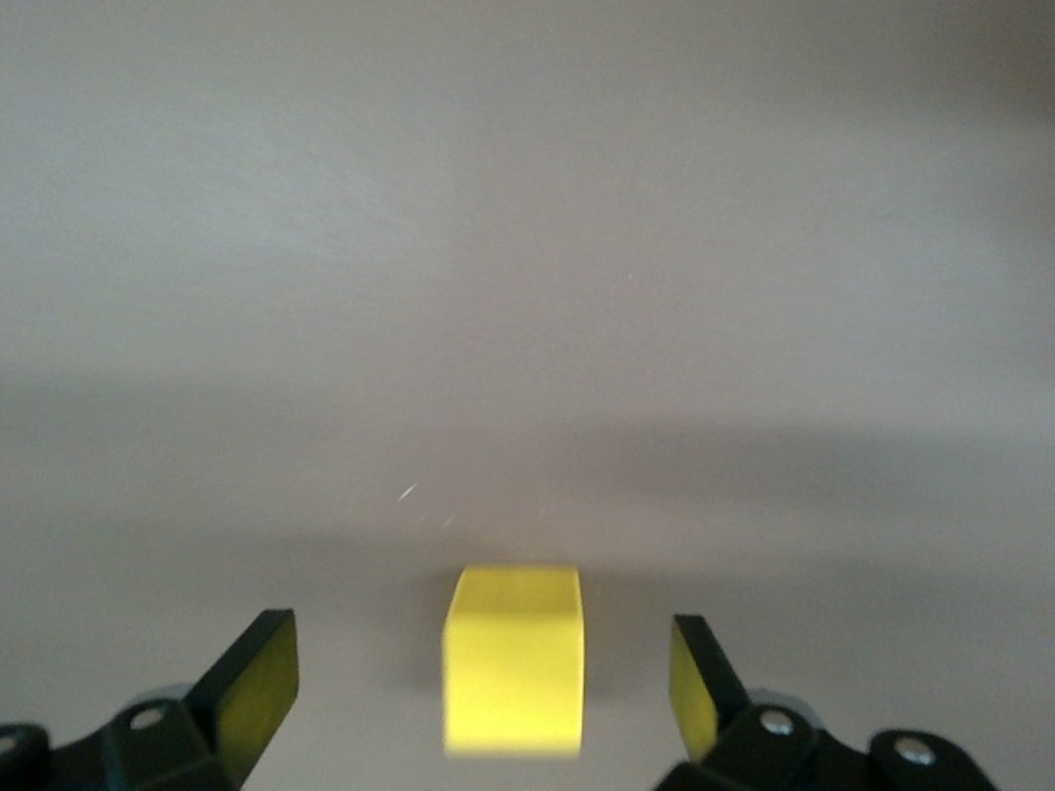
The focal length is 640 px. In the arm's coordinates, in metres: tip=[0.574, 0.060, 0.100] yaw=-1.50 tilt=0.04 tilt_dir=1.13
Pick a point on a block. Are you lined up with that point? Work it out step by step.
Block: at (515, 635)
Where the gripper would land: (512, 518)
Offset right in the picture ≈ 0.003 m
Offset up in the picture ≈ -0.028 m
Picture right, in the arm's axes = (cos(yaw), sin(yaw)) = (cos(-1.50), sin(-1.50)) = (0.071, -0.997)
Picture up, in the arm's axes = (-sin(yaw), cos(yaw)) = (0.997, 0.071)
Move = offset right × picture right + offset up × picture up = 0.003 × (0.071, -0.997) + (-0.028) × (0.997, 0.071) = (-0.028, -0.005) m
Goal = tip + move = (0.574, 0.060) + (-0.028, -0.005) = (0.546, 0.055) m
Distance to move = √((-0.028)² + (-0.005)²) = 0.028 m
Lined up (within 0.02 m)? 0.028 ≥ 0.02, so no
